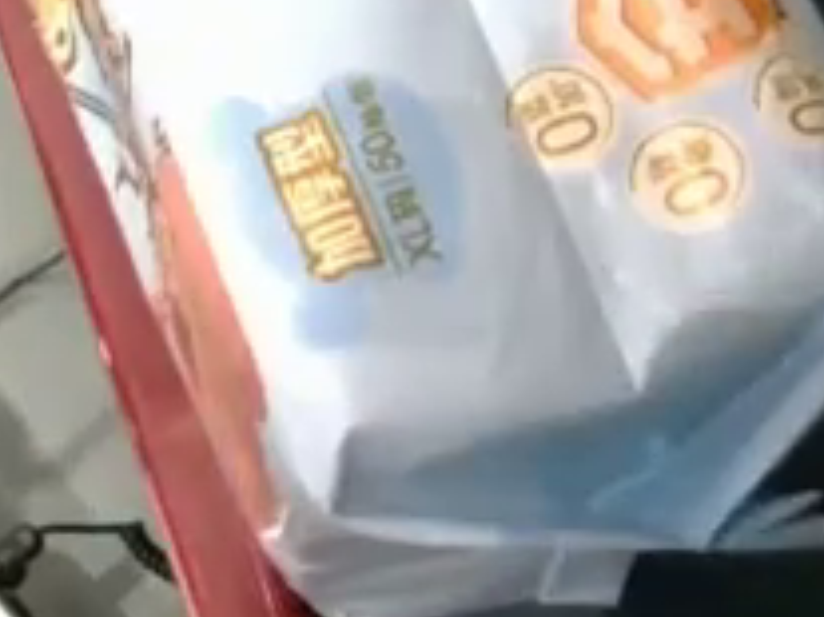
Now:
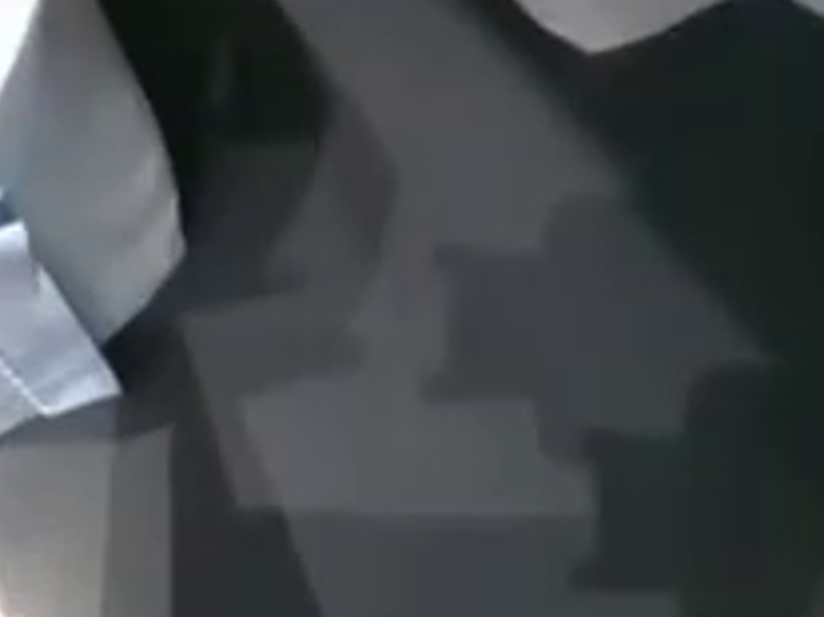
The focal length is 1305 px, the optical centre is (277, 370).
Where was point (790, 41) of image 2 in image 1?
out of view
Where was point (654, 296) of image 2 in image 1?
out of view
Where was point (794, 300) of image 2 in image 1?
out of view
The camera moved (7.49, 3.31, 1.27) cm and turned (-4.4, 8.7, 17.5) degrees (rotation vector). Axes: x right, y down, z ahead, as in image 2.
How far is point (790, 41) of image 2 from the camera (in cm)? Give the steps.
Match in image 1: out of view, so can't triangulate
Depth by eye ≈ 21.8 cm
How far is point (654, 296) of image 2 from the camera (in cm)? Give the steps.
Match in image 1: out of view, so can't triangulate
Depth by eye ≈ 21.0 cm
